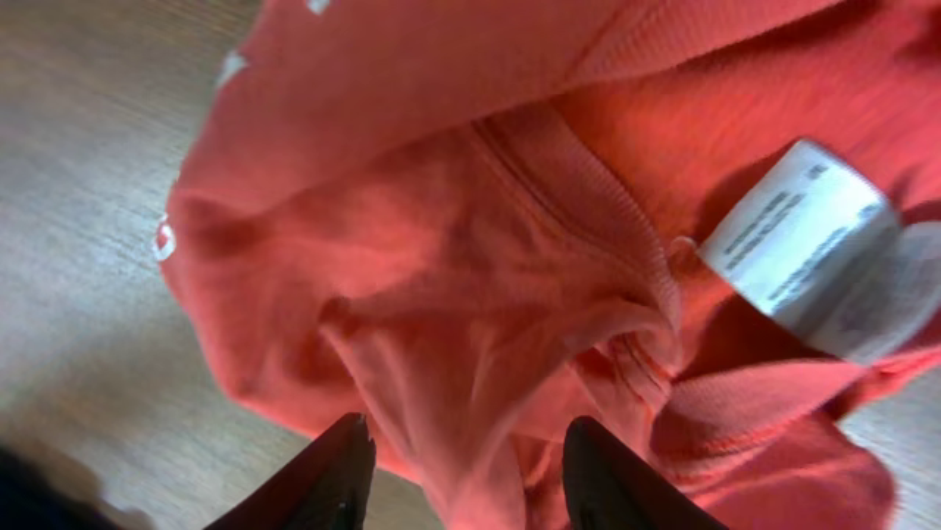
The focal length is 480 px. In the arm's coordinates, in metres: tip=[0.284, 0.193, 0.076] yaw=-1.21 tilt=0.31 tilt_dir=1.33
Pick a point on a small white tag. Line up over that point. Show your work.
Small white tag: pixel (812, 251)
Spot straight below the gripper: (490, 384)
Gap right in the image ≈ 0.069 m
Gap up in the image ≈ 0.034 m
Image right, in the arm's axes = (cos(yaw), sin(yaw)) = (cos(-1.21), sin(-1.21)) = (0.353, -0.936)
Image up, in the arm's axes = (-sin(yaw), cos(yaw)) = (0.936, 0.353)
Move = gap right · image right + gap up · image up = 0.069 · (0.353, -0.936) + 0.034 · (0.936, 0.353) = (0.056, -0.053) m
Goal = tip + move = (0.284, 0.193) + (0.056, -0.053) = (0.340, 0.140) m
Distance to move = √(0.056² + (-0.053)²) = 0.077 m
Already lined up (within 0.02 m)? 0.077 ≥ 0.02, so no
